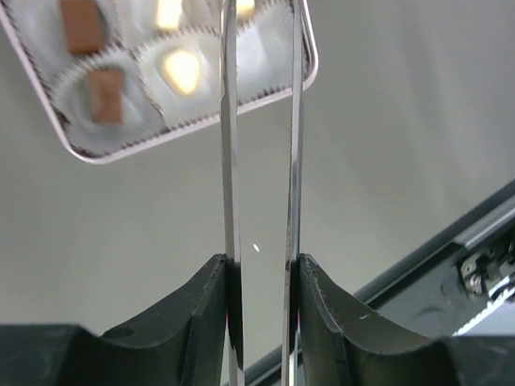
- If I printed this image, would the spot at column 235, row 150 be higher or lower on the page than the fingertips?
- higher
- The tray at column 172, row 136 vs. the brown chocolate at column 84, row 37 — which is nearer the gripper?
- the tray
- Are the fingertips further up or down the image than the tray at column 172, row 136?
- down
